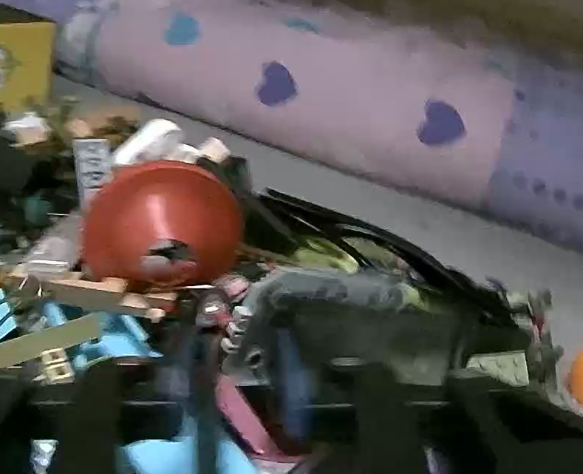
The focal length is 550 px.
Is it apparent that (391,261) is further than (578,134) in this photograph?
No

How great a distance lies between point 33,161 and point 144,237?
0.291ft

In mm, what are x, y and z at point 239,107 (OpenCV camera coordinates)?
(-52, -131, 547)

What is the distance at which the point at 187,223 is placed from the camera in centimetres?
22.7

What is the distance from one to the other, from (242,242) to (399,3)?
4.057 ft

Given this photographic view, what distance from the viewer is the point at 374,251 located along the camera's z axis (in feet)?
0.88

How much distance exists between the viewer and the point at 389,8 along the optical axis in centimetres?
131.0

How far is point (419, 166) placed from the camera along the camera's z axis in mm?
498

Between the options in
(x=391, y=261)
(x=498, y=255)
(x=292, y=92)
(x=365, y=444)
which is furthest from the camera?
(x=292, y=92)

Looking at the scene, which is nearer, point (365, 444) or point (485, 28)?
point (365, 444)

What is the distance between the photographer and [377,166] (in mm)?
514

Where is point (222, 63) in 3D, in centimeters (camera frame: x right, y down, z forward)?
(-6.9, -17.9, 54.7)

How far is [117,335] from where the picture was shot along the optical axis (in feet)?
0.71

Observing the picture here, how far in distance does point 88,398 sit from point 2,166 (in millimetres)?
217

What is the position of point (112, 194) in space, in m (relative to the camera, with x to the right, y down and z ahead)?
(-0.074, -0.017, 0.221)

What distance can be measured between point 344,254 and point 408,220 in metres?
0.23

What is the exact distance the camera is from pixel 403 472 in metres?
0.06

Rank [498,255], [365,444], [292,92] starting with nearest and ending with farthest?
[365,444]
[498,255]
[292,92]

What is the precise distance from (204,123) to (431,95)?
242 mm

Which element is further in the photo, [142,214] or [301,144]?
[301,144]

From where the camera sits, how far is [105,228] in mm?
223

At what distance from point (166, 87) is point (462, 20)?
0.96 meters

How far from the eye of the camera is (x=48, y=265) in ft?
0.75
